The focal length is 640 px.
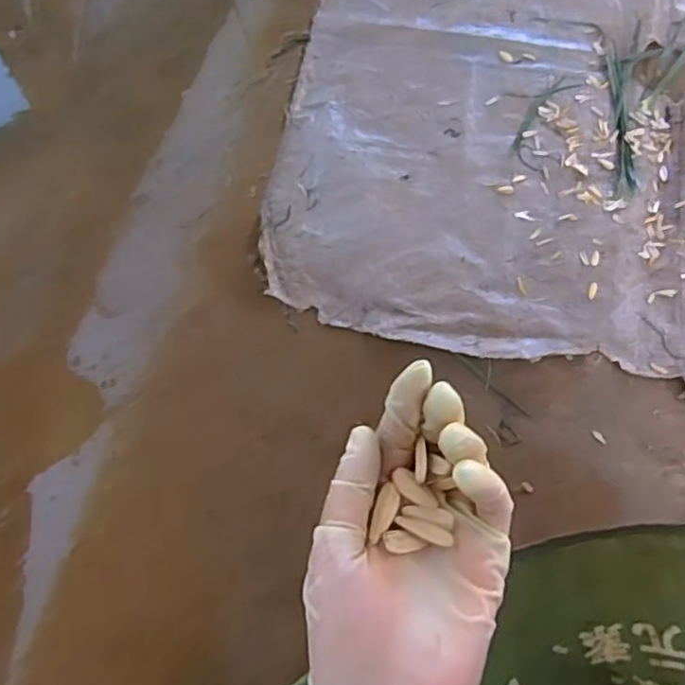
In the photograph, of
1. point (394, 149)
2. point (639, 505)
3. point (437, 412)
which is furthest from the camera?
point (394, 149)

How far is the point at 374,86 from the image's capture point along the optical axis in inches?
34.22

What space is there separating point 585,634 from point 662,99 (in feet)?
2.37

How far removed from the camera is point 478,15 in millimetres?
871

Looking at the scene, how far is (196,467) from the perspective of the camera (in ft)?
2.49

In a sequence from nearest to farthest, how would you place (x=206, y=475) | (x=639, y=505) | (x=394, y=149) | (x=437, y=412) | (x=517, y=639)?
1. (x=437, y=412)
2. (x=517, y=639)
3. (x=639, y=505)
4. (x=206, y=475)
5. (x=394, y=149)

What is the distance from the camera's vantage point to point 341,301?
0.80 meters

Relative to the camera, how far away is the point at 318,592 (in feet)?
0.89

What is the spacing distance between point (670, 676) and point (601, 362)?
41.6cm

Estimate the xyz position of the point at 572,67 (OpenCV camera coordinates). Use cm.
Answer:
(32.7, -39.2, 83.0)

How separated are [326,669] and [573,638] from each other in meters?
0.19

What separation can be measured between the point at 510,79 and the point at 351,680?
801 mm

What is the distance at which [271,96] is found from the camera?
0.87m

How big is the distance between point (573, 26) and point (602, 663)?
81.7cm

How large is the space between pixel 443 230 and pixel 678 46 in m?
0.45

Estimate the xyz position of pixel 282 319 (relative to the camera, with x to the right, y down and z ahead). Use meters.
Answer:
(-0.069, -0.032, 0.797)

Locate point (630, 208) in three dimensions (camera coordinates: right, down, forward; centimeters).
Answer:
(37.1, -17.1, 76.3)

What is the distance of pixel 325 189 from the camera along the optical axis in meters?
0.83

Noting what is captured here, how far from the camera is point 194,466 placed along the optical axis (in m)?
0.76

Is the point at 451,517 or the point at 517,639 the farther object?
the point at 517,639

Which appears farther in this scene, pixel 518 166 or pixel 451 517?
pixel 518 166

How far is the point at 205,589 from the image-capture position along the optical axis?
0.74 metres

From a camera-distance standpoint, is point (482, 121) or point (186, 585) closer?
point (186, 585)
